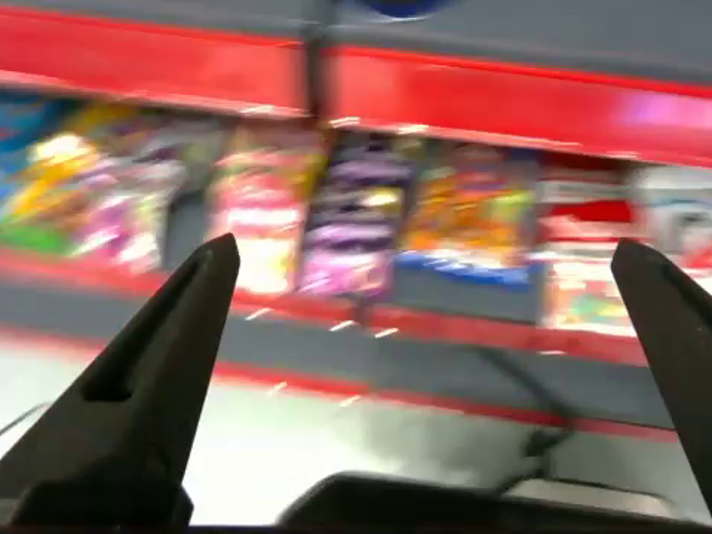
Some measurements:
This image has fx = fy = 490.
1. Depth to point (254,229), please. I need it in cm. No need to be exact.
64
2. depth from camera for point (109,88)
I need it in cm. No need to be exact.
29
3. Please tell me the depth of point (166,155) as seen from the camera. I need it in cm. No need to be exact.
71
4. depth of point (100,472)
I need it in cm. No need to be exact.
7
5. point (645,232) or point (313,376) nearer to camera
point (645,232)
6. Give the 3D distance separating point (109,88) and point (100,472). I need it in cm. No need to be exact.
28
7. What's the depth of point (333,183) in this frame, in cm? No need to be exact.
67
